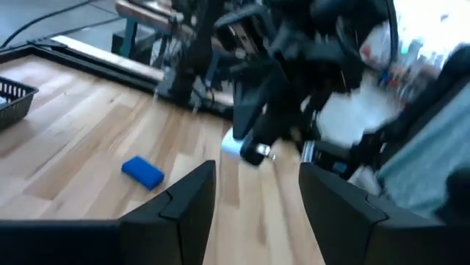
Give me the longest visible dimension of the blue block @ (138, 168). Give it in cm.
6.4

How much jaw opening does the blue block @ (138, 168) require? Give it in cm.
3.4

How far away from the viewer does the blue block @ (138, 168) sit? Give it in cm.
38.1

